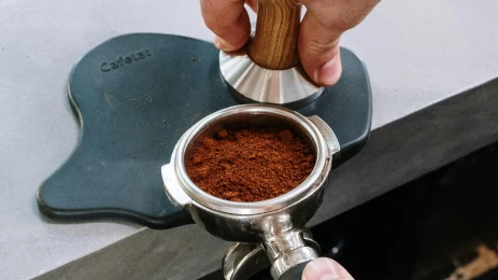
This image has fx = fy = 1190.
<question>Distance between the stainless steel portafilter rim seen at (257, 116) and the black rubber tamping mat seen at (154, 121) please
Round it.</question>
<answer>6 cm</answer>
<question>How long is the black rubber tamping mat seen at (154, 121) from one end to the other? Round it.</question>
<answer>19 cm</answer>
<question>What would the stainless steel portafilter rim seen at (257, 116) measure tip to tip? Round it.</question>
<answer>8 cm</answer>
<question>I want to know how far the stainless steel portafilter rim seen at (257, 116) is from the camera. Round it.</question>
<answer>61 cm</answer>
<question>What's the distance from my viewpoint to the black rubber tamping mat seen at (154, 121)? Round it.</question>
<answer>64 cm</answer>
